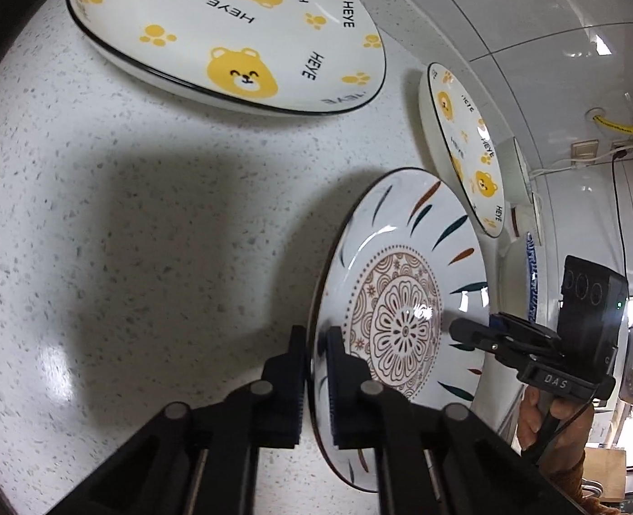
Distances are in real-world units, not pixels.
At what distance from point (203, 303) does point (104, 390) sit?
0.056 m

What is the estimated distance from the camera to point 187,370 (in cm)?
9.7

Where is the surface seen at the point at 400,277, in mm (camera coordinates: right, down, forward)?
(52, 12, 169)

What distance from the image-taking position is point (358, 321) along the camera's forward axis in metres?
0.146

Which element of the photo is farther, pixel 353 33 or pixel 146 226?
pixel 353 33

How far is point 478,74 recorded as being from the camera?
11.19 inches

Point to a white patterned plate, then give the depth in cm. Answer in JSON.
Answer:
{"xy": [405, 313], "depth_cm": 17.1}

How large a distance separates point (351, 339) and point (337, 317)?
1.7 centimetres

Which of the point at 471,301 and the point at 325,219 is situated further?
the point at 471,301

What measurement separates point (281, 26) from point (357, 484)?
0.861 ft

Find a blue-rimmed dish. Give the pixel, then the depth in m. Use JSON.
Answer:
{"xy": [532, 268], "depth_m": 0.387}

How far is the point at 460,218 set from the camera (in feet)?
0.596

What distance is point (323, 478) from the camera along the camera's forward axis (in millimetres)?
131

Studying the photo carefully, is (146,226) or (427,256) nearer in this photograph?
(146,226)

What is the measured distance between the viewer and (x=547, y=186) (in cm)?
58.6

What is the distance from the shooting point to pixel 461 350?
0.201 metres

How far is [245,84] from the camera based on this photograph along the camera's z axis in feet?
0.367

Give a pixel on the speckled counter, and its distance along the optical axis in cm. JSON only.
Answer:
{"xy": [140, 227], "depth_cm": 9.1}

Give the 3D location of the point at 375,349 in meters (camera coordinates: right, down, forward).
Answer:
(0.034, 0.053, 0.153)

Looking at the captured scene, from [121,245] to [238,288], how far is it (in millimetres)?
52
